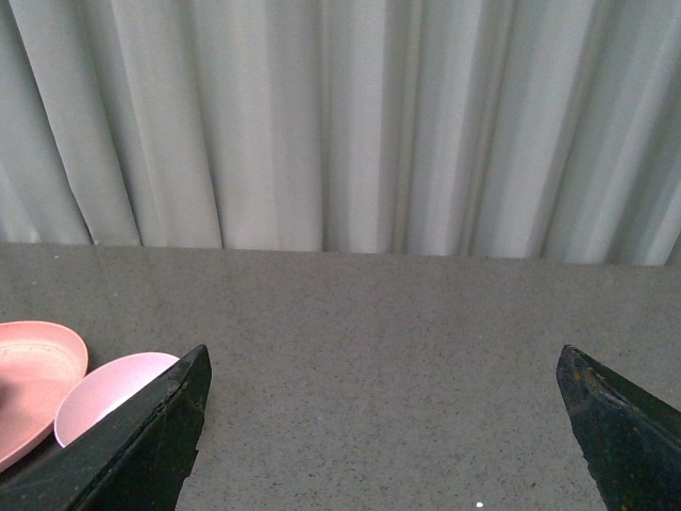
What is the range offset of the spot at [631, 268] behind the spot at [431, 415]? about 25.4 cm
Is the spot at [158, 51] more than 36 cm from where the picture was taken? yes
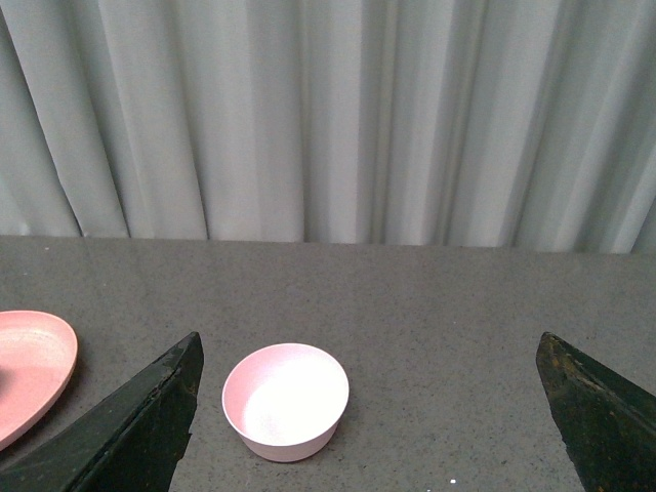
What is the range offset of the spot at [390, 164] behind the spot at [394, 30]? about 11.5 cm
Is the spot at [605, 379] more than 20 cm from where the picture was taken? no
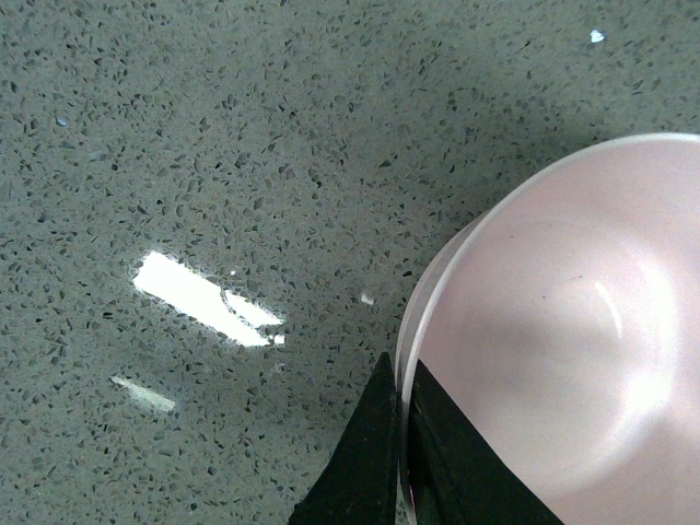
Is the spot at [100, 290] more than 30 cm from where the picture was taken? no
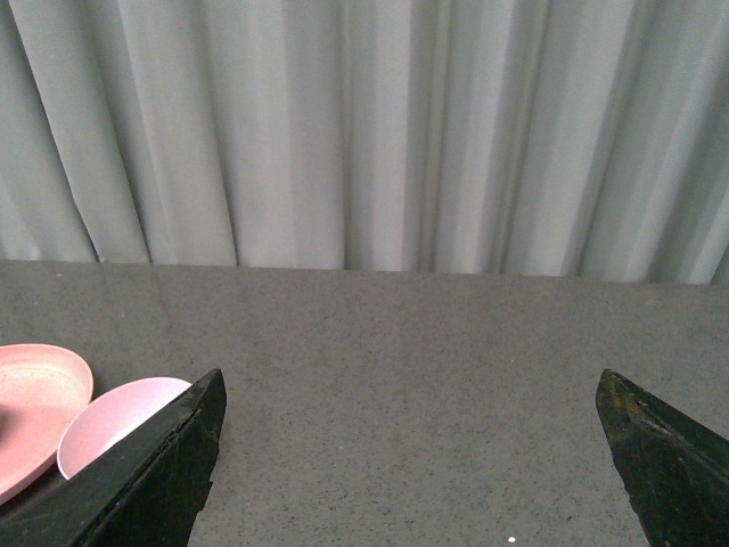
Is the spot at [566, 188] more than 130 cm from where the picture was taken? no
